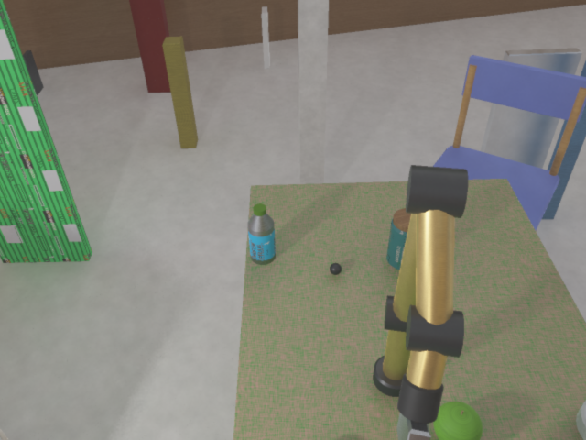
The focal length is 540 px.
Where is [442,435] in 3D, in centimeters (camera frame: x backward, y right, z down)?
(-91.8, 25.2, 36.3)

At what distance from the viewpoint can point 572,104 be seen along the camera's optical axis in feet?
6.372

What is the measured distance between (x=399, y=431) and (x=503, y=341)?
1.529 feet

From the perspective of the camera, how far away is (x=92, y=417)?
184.9cm

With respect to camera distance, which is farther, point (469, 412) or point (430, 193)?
point (469, 412)

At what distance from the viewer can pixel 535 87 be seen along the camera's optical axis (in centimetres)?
197.9

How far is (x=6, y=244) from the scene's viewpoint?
7.754 feet

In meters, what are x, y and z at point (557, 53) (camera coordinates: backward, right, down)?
(-2.278, 1.089, -0.686)

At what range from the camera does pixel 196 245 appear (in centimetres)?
252.1

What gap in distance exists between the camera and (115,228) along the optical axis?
262.1cm

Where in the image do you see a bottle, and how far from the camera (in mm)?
(261,236), 1233 mm

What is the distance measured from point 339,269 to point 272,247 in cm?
16.5

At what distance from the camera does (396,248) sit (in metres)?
1.236

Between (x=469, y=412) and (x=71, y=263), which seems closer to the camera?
(x=469, y=412)

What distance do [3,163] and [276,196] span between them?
1266 mm

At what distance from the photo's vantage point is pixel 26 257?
2.417 meters

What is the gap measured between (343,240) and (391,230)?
0.529 feet
